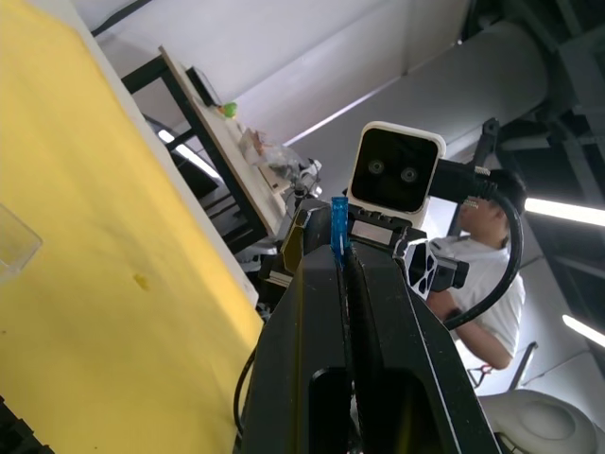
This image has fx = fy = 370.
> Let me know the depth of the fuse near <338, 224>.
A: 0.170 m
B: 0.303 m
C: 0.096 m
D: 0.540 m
C: 0.096 m
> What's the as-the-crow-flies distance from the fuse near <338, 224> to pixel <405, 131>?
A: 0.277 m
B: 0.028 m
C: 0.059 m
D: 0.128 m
D: 0.128 m
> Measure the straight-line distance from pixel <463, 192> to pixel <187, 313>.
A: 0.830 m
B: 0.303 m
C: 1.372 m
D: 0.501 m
B: 0.303 m
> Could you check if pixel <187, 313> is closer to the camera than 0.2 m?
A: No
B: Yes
A: No
